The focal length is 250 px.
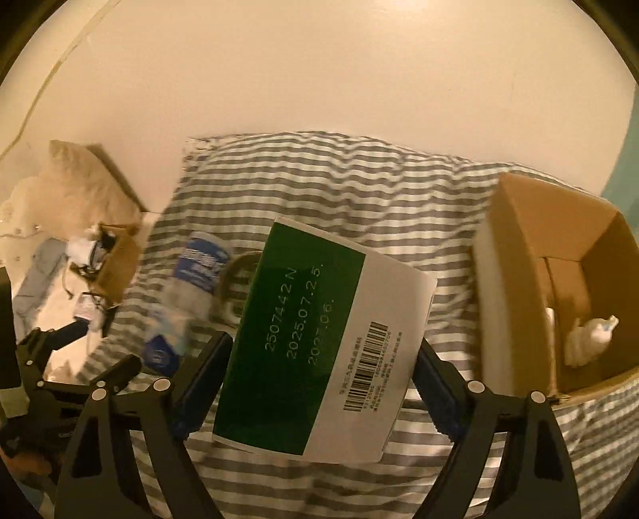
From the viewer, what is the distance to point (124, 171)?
47.4cm

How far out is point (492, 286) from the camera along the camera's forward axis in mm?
168

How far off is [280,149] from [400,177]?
159mm

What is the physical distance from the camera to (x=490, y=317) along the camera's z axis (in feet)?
0.545

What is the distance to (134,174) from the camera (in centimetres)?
48.2

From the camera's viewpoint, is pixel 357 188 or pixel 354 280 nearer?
pixel 354 280

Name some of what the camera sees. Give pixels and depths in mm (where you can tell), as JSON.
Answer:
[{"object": "medicine box", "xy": [323, 339], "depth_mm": 88}, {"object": "open cardboard box", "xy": [559, 279]}]

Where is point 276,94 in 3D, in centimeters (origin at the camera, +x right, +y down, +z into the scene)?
(-6.6, -26.6, 30.9)

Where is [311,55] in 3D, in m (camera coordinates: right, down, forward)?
(-0.011, -0.296, 0.249)

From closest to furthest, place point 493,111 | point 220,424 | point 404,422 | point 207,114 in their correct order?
point 220,424 → point 404,422 → point 493,111 → point 207,114

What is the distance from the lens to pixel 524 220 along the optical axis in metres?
0.131

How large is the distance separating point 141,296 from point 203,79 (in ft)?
1.155

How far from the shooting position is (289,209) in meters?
0.274

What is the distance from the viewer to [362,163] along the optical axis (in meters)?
0.296

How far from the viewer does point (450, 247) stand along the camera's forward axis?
0.814 ft

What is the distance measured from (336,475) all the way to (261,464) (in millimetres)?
53

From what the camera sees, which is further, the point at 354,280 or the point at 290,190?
the point at 290,190

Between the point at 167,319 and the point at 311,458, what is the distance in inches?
7.66
